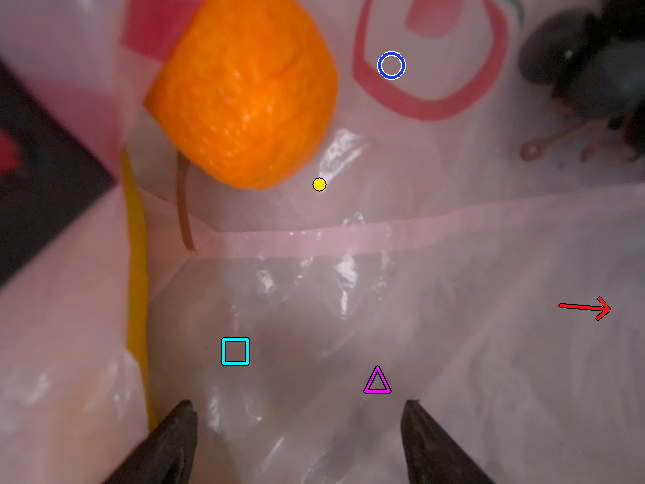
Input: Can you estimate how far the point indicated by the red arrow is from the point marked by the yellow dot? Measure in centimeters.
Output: Straight line: 12.5 cm.
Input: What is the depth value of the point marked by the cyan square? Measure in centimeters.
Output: About 10.0 cm from the camera.
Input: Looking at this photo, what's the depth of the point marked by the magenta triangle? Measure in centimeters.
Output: Roughly 10.9 cm.
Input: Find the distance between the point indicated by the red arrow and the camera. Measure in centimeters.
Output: Its depth is about 12.2 cm.
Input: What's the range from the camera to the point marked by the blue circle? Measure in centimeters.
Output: Around 11.1 cm.
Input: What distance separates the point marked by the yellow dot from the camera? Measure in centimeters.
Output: About 10.6 cm from the camera.
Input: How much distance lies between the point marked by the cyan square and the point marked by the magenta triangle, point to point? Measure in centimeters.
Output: About 5.7 cm, straight-line.
